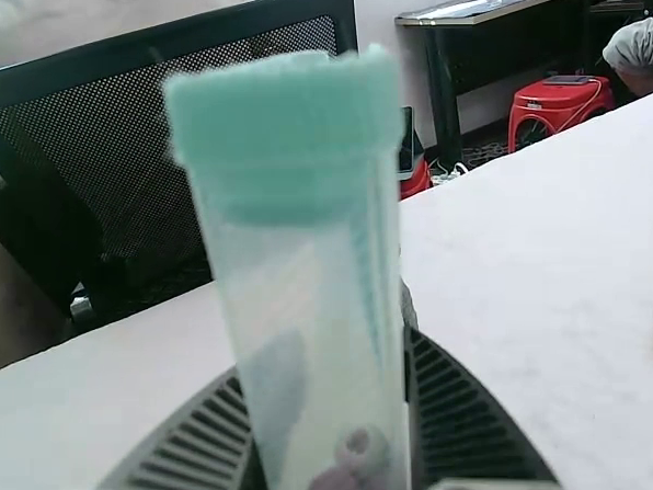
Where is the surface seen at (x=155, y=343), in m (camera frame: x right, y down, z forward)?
(-0.146, 0.084, 0.424)

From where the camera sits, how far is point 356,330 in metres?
0.123

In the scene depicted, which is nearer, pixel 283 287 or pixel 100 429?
pixel 283 287

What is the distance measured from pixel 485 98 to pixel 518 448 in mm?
2384

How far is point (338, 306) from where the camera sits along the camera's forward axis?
12.0 cm

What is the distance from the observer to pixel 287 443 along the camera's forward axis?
0.440 feet

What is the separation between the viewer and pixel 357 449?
0.137 meters

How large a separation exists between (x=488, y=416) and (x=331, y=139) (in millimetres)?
85

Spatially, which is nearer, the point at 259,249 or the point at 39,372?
the point at 259,249

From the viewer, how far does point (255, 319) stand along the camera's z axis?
0.400 feet

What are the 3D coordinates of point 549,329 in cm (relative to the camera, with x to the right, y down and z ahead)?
(13.2, 5.0, 29.1)

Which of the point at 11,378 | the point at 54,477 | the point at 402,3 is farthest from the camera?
the point at 402,3

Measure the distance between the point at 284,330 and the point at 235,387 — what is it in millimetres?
37

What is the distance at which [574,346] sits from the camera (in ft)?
0.901

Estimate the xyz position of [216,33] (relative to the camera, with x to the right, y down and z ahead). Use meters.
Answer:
(-0.131, -0.251, 0.594)

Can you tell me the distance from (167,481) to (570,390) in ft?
0.700

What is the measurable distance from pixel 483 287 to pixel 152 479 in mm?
269

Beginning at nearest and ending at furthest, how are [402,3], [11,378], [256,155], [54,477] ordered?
[256,155], [54,477], [11,378], [402,3]

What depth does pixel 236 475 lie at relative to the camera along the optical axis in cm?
11.9

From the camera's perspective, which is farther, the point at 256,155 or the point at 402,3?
the point at 402,3

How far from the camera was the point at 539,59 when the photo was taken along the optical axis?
2207 millimetres

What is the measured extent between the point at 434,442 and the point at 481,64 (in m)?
2.292

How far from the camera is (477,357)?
0.956 ft
